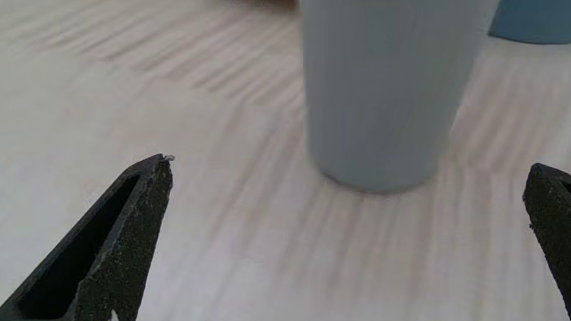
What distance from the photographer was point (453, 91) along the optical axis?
0.191 metres

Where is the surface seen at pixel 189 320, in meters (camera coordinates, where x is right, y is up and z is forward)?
(-0.033, -0.056, 0.171)

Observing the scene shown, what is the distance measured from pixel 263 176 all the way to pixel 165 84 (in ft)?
0.333

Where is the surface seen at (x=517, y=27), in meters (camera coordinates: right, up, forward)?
(0.151, 0.086, 0.318)

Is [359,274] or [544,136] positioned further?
[544,136]

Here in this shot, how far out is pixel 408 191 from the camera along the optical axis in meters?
0.220

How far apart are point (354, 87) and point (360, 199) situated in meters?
0.055

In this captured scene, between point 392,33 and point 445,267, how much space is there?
90 millimetres

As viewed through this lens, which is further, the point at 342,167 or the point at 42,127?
the point at 42,127

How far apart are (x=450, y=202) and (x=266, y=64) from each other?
14.9 centimetres

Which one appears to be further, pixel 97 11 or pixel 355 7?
pixel 97 11

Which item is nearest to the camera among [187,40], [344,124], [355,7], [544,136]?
[355,7]

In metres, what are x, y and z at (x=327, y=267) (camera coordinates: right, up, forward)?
(0.017, -0.041, 0.188)

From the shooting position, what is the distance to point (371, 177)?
0.214 meters

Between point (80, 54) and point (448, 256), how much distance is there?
0.849ft

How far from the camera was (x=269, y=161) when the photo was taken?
0.237m

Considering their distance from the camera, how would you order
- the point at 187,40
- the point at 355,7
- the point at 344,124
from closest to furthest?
1. the point at 355,7
2. the point at 344,124
3. the point at 187,40

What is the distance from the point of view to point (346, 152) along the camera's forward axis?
0.683 feet

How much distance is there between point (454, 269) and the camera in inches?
7.29

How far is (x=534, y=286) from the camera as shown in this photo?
0.178 m

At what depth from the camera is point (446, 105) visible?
7.64 inches

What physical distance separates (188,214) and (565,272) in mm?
149

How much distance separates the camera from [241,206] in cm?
21.4
